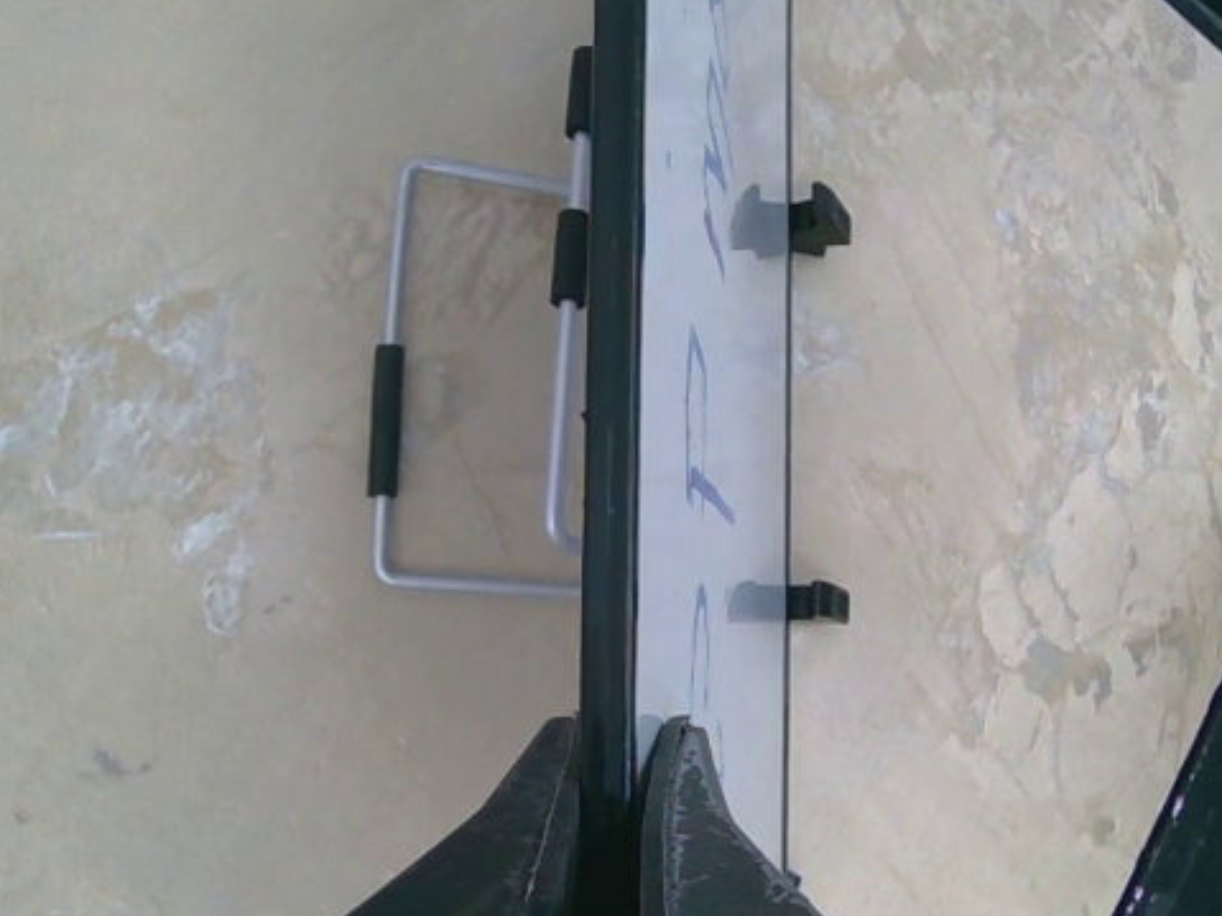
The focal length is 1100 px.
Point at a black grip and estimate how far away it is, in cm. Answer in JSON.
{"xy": [389, 376], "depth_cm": 38.0}
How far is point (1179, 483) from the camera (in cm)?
50.6
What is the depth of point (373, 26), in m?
0.393
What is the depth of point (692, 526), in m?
0.151
